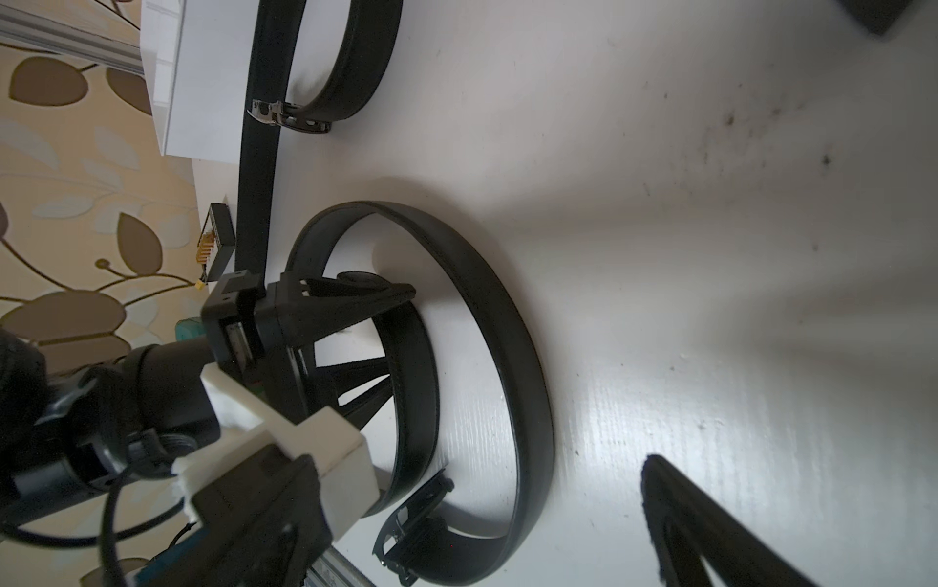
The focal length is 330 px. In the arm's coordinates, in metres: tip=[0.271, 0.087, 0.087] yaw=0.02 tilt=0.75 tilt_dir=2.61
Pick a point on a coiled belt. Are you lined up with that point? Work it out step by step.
Coiled belt: pixel (530, 392)
Going straight down, the gripper lands at: (580, 387)
Gap right in the image ~ -0.020 m
Gap up in the image ~ -0.004 m
Image right, in the arm's axes = (cos(yaw), sin(yaw)) = (cos(0.02), sin(0.02)) = (1.000, 0.020)
Image up, in the arm's axes = (-sin(yaw), cos(yaw)) = (-0.020, 1.000)
Move = gap right * image right + gap up * image up = -0.020 * (1.000, 0.020) + (-0.004) * (-0.020, 1.000) = (-0.020, -0.004) m
Goal = tip + move = (0.271, 0.087) + (-0.020, -0.004) = (0.251, 0.083) m
Length of the move = sqrt((-0.020)**2 + (-0.004)**2) = 0.02040 m
Lined up (within 0.02 m)? 0.02040 >= 0.02, so no
